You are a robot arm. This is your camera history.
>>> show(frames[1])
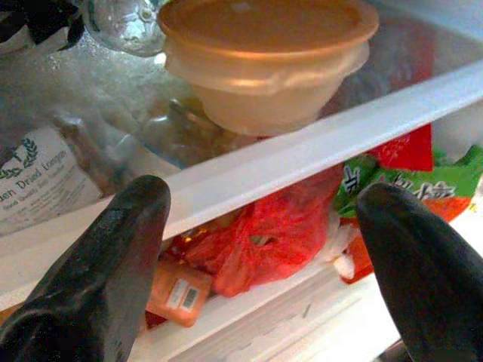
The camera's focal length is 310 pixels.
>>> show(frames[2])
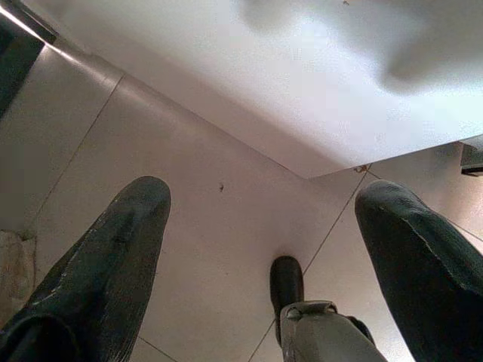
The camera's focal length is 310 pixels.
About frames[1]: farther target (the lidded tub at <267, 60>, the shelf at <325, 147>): shelf
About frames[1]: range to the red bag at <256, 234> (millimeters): 312
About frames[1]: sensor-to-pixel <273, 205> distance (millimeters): 303
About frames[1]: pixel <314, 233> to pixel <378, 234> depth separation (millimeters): 224
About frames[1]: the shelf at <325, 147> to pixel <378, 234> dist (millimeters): 115
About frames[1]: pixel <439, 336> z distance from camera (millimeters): 64
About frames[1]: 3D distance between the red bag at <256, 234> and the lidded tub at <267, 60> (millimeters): 201
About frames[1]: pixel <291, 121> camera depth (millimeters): 185
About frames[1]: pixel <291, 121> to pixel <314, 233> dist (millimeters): 159
